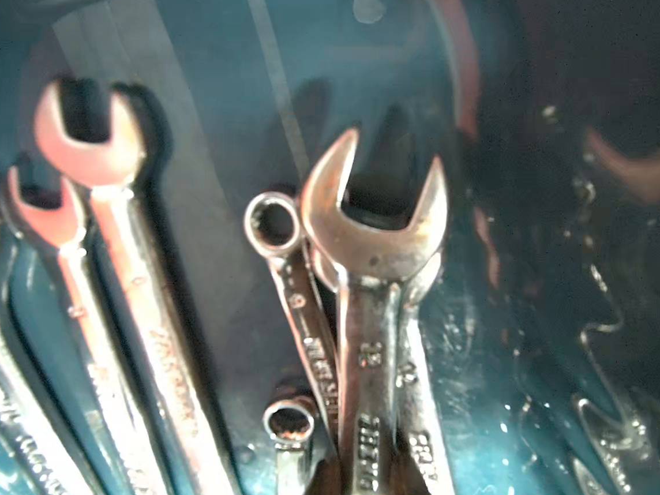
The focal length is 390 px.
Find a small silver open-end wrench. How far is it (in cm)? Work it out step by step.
Location: (287, 263)
Endpoints: (264, 192), (329, 433)
Apparent span = √((329 - 264)² + (433 - 192)²) = 250 px
Real span ≈ 5.5 cm
Distance from the camera = focal length × real span / apparent span = 390 × 5.5 / 250 = 8.6 cm
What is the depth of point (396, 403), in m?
0.084
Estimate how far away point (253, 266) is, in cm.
8.4
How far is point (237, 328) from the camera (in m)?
0.088
